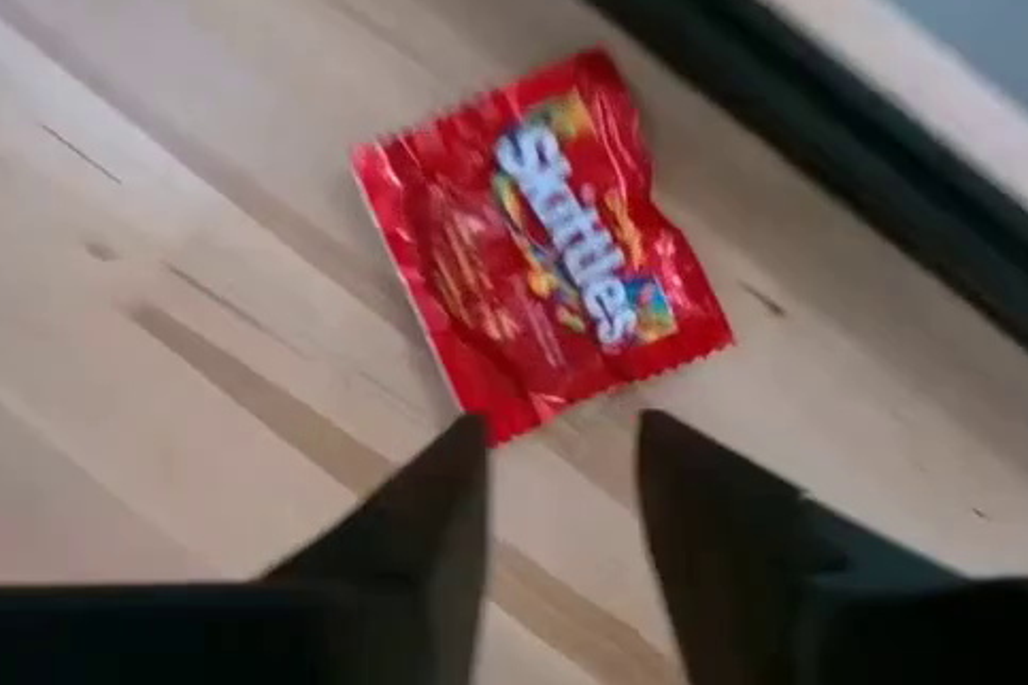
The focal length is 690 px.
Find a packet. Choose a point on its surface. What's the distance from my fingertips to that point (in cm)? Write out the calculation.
Where the fingertips would meet: at (574, 438), depth ≈ 10.9 cm
Packet: at (537, 237), depth ≈ 17.3 cm
Ahead = object depth - fingertip depth = 17.3 - 10.9 = 6.4 cm
Right of the fingertips ≈ -0.3 cm
Down from the fingertips ≈ -4.0 cm
Total distance = sqrt(ahead^2 + right^2 + down^2) = sqrt(6.4^2 + (-0.3)^2 + (-4.0)^2) = 7.6 cm
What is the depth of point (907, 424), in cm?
17.9
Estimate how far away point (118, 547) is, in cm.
19.6
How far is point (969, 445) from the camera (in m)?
0.178
